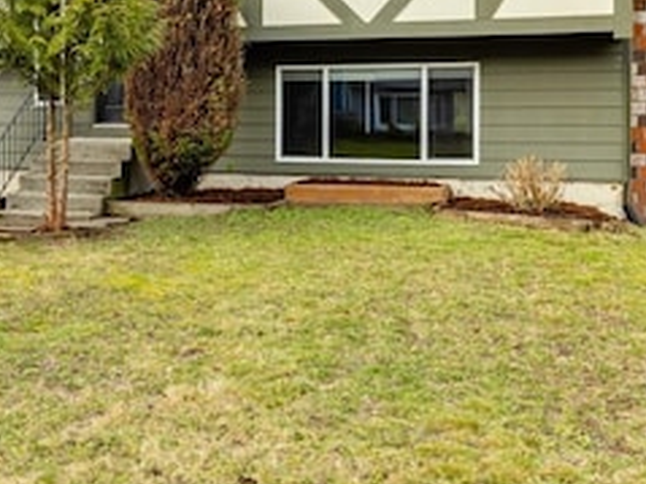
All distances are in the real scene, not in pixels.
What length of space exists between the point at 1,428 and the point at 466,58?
9.10 meters

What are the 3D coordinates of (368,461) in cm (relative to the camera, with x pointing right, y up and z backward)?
(16, -89, -419)

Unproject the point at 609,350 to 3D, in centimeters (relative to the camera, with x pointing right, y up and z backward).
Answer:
(156, -57, -597)

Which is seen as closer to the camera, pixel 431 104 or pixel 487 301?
pixel 487 301

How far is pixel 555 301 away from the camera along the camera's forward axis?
7004 mm

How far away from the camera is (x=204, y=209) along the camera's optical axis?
10.6 metres

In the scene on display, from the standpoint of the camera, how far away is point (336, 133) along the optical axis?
41.2ft

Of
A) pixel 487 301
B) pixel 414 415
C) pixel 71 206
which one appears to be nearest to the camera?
pixel 414 415

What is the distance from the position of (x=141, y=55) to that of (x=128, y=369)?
5.08m

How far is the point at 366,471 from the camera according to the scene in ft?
13.4

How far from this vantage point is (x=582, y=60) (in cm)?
1210

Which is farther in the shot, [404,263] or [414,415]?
[404,263]

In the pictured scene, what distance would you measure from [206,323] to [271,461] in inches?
82.0

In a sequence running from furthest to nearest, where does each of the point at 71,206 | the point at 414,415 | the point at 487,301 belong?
the point at 71,206 → the point at 487,301 → the point at 414,415

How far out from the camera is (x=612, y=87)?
12.1 m

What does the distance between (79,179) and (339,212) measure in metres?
3.27

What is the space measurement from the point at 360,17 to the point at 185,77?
263cm

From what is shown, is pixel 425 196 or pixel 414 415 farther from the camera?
pixel 425 196

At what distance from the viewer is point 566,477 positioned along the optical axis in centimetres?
419

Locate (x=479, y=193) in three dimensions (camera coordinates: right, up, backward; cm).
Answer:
(184, 63, -1221)

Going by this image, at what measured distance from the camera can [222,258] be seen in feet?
26.4

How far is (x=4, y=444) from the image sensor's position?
13.5ft

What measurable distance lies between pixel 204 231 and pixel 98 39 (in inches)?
85.4
